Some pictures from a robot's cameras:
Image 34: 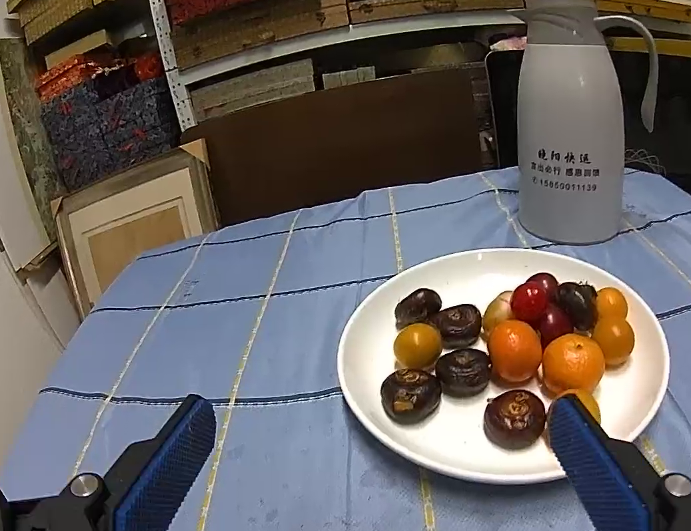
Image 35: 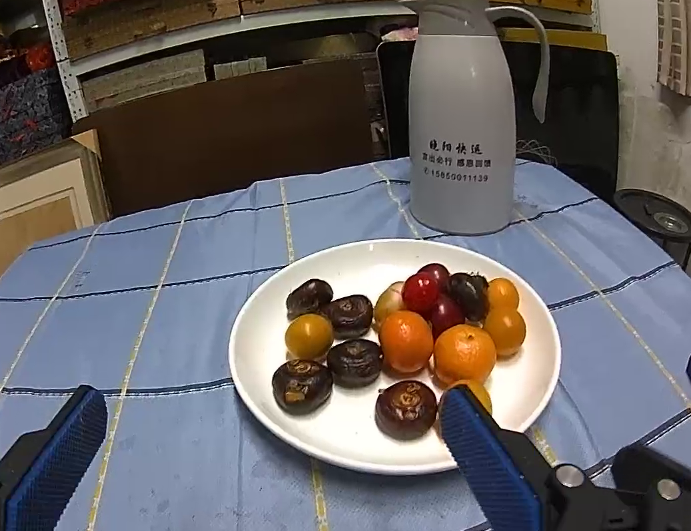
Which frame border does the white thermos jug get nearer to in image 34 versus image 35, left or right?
right
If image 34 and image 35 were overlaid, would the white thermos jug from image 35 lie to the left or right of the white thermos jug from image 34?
left
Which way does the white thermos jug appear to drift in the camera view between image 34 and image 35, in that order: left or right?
left
